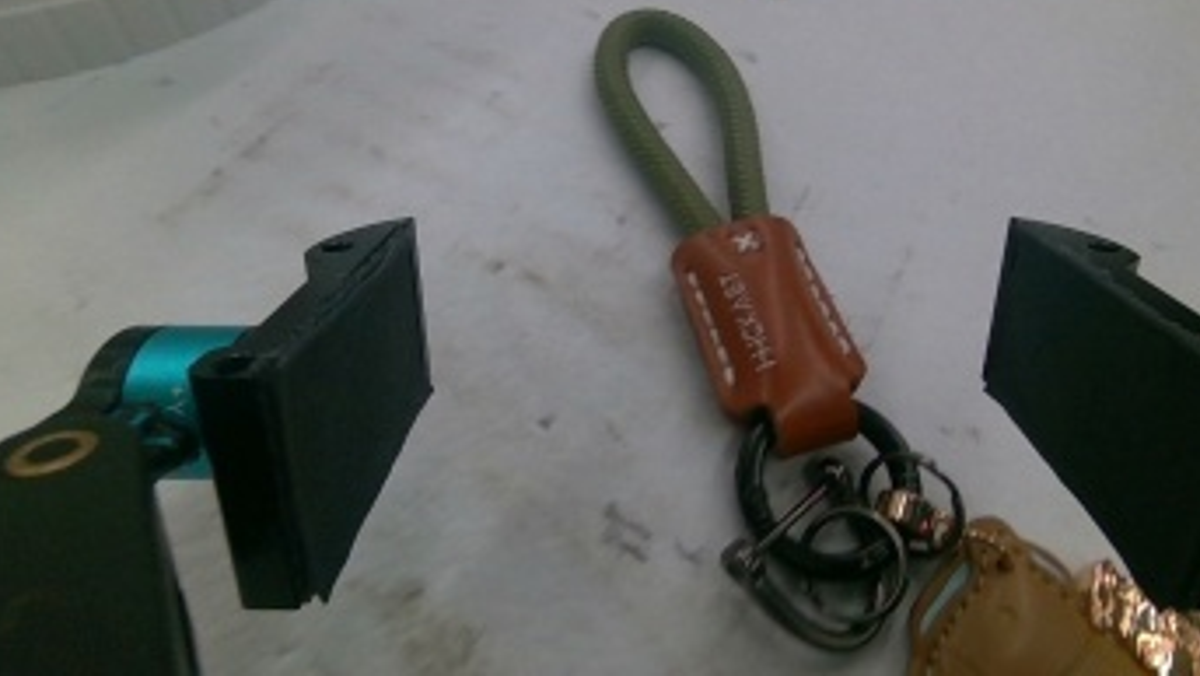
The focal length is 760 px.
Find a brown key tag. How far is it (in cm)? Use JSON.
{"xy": [785, 369], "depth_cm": 11.6}
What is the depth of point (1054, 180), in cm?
16.5
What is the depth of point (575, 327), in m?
0.131
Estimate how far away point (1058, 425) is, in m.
0.087
